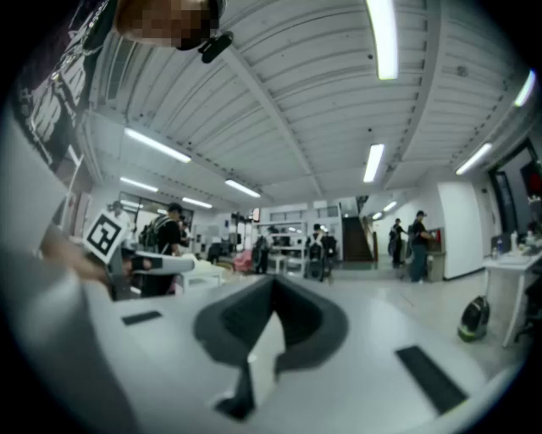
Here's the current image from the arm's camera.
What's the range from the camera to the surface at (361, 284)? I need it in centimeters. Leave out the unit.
273.0

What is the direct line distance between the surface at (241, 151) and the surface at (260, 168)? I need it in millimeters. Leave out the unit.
706

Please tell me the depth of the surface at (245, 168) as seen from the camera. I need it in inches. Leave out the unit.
117.2

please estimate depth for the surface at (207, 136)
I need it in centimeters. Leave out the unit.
192.2

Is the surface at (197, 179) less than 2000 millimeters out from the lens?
No

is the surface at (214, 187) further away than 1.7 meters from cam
Yes

